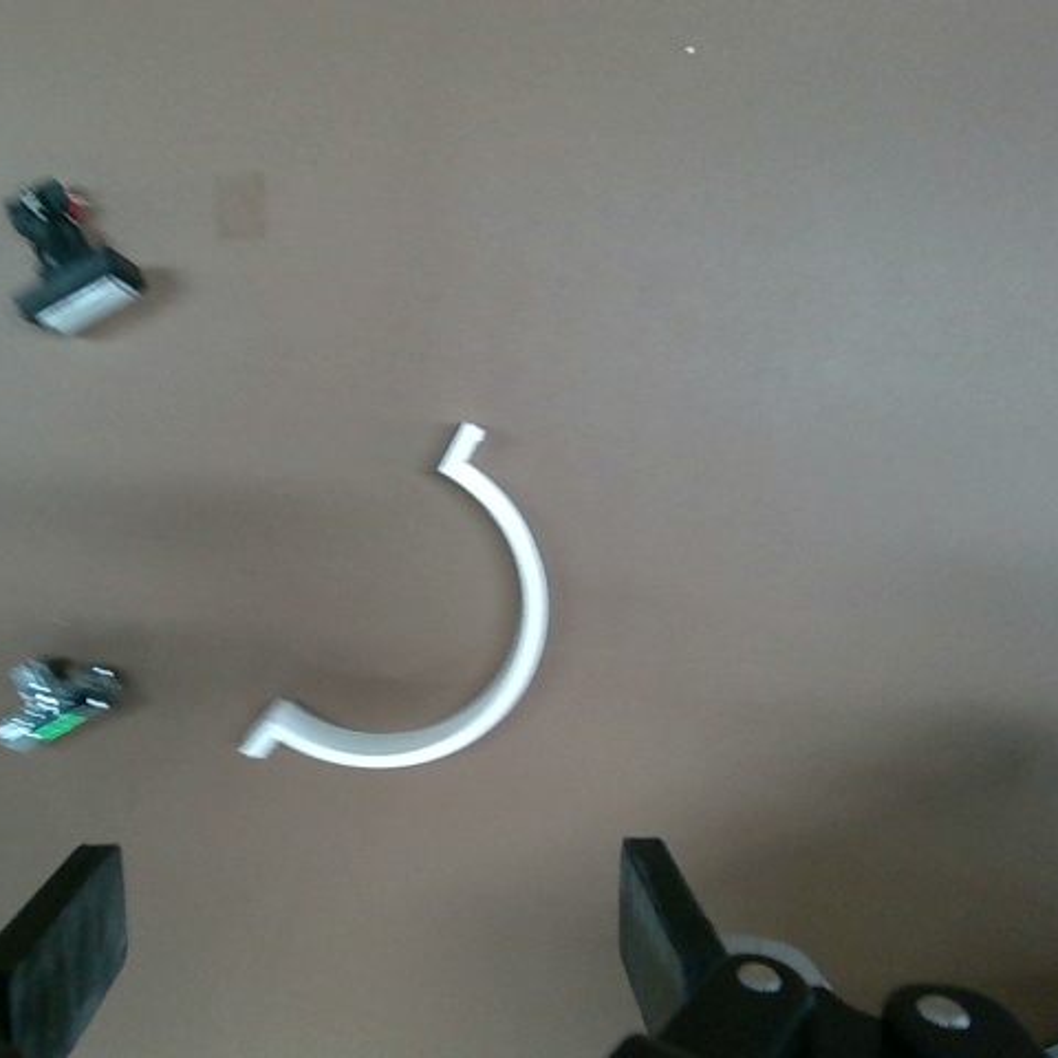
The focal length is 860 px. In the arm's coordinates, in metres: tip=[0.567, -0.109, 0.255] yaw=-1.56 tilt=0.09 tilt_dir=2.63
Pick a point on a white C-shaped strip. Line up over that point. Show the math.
White C-shaped strip: pixel (287, 726)
Spot straight below the gripper: (432, 578)
Error right in the image ≈ -0.072 m
Error up in the image ≈ -0.069 m
Image right, in the arm's axes = (cos(yaw), sin(yaw)) = (cos(-1.56), sin(-1.56)) = (0.011, -1.000)
Image up, in the arm's axes = (-sin(yaw), cos(yaw)) = (1.000, 0.011)
Move = error right · image right + error up · image up = -0.072 · (0.011, -1.000) + (-0.069) · (1.000, 0.011) = (-0.070, 0.071) m
Goal = tip + move = (0.567, -0.109) + (-0.070, 0.071) = (0.497, -0.038) m
Length of the move = √((-0.070)² + 0.071²) = 0.100 m
Lined up already (within 0.02 m)? 0.100 ≥ 0.02, so no
